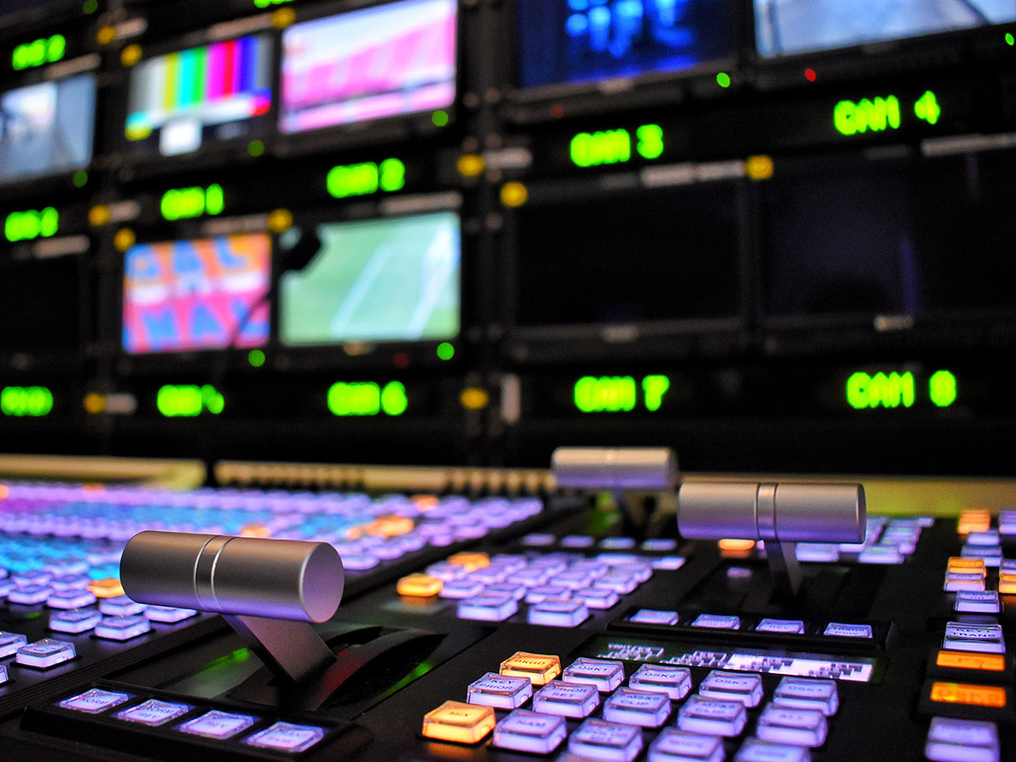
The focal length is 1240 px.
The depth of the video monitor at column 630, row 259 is 1.094 m.
